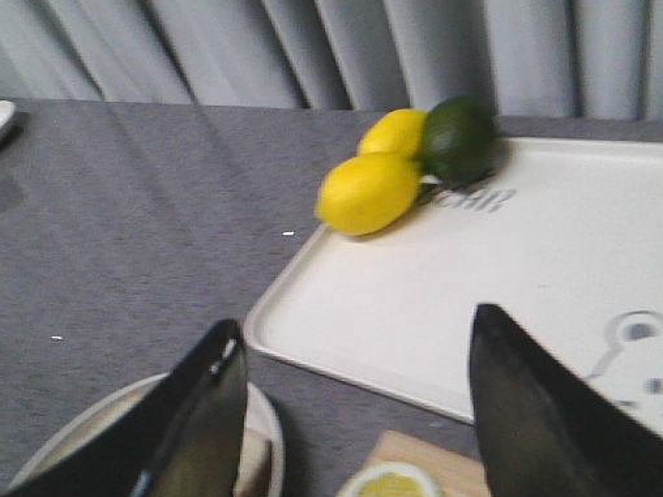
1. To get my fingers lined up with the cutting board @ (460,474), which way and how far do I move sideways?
Just about 55 millimeters right.
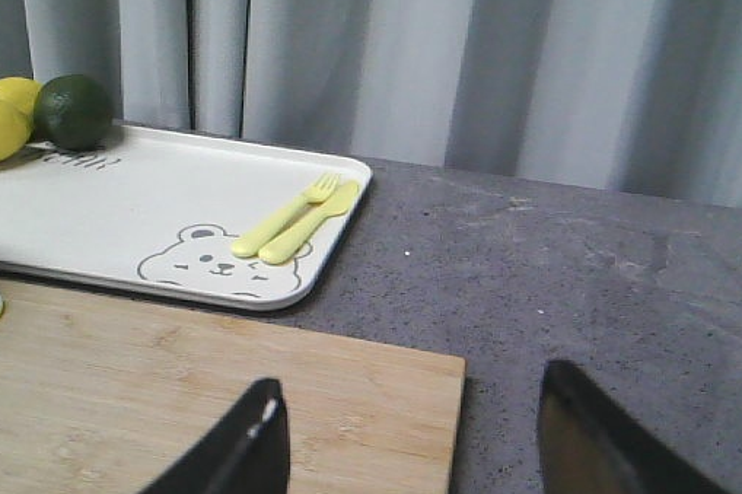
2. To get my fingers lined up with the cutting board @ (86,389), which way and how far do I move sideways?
Just about 169 millimeters left.
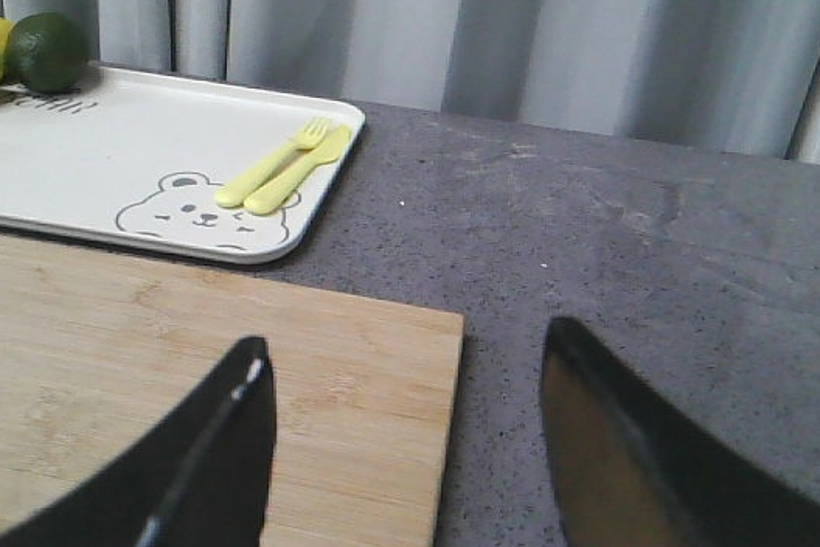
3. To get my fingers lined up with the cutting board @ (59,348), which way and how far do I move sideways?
Just about 169 millimeters left.
